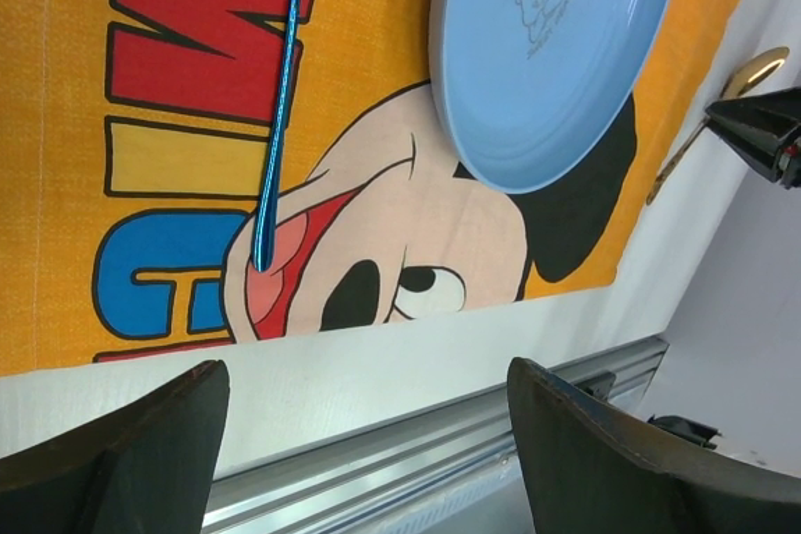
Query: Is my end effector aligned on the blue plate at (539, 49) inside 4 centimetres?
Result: No
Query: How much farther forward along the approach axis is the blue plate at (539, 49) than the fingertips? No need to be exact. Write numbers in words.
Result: Twenty-three centimetres
